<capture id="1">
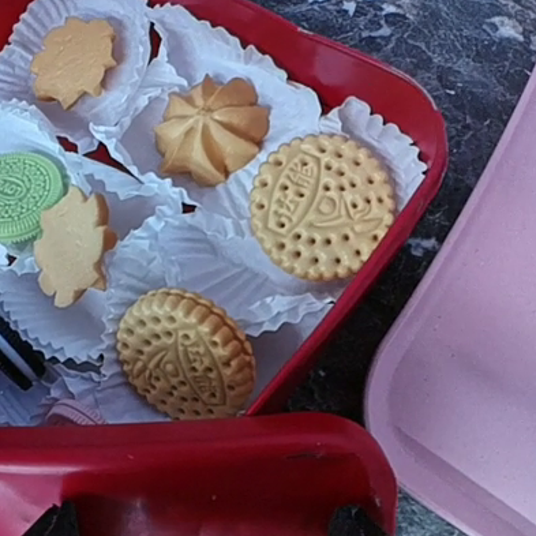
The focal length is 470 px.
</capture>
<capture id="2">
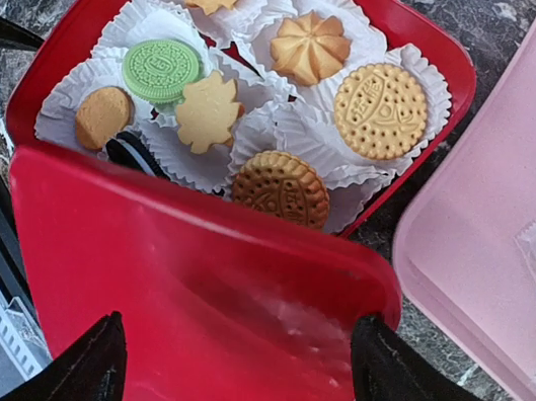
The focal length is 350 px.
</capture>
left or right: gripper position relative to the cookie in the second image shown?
Left.
